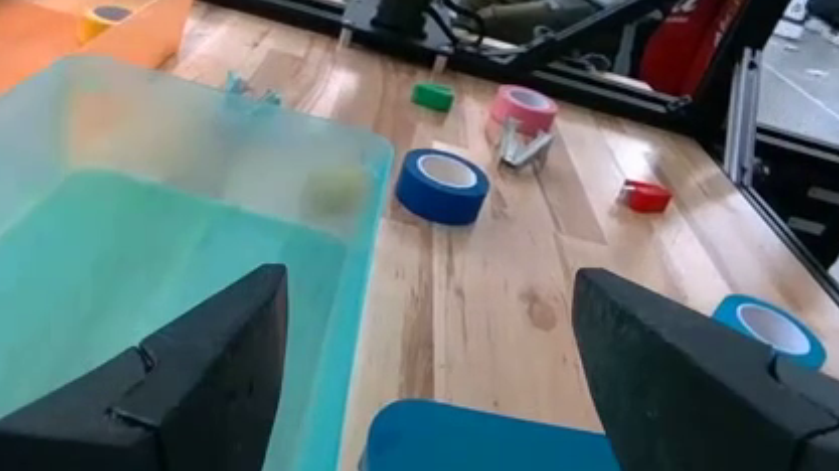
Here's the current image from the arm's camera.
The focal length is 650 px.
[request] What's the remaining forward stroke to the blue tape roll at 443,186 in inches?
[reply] 11.6
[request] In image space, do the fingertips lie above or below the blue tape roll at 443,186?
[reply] below
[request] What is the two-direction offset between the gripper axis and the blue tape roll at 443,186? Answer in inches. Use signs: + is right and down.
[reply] (1.3, 3.2)
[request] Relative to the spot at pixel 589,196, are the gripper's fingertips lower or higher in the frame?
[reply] lower
